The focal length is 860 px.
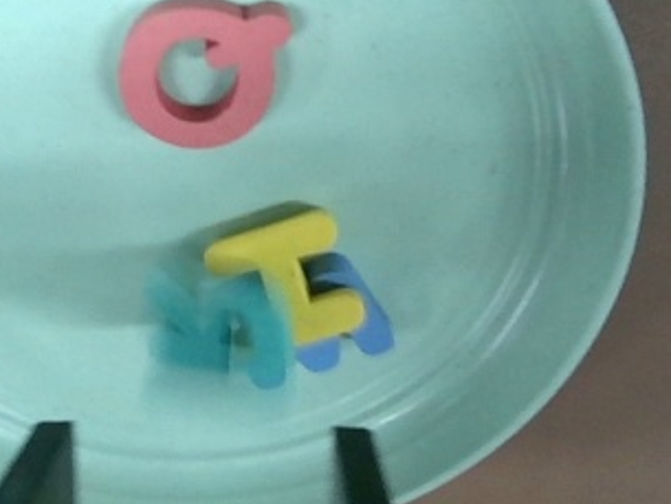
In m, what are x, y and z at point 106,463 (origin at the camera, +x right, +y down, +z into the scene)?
(-0.064, 0.059, 0.239)

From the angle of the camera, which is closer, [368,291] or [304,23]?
[304,23]

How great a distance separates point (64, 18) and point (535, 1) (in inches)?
3.80

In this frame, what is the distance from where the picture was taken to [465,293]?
0.22 metres

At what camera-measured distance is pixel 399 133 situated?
0.20 m

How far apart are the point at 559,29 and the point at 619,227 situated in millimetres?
47

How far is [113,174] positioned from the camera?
19.6 centimetres

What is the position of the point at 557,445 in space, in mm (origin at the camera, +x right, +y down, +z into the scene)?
(66, 58, 271)

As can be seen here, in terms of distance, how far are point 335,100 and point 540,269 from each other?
0.07 m

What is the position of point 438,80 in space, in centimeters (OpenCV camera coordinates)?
(2.3, -3.8, 18.9)

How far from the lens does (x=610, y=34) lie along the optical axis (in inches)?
6.35

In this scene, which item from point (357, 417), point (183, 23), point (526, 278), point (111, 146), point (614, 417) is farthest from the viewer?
point (614, 417)

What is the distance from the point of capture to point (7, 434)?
22.9cm

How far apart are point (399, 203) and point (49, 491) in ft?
0.34

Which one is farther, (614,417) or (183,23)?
(614,417)

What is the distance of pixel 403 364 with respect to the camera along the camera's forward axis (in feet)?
0.77

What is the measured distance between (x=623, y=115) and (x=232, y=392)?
12.5 cm

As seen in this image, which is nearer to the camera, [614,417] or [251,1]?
[251,1]

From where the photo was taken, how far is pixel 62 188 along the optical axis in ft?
0.65

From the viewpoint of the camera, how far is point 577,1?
0.16 m

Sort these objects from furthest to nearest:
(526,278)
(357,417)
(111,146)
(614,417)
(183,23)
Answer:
(614,417), (357,417), (526,278), (111,146), (183,23)

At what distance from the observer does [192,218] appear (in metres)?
0.20

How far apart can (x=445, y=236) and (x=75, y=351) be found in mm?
101
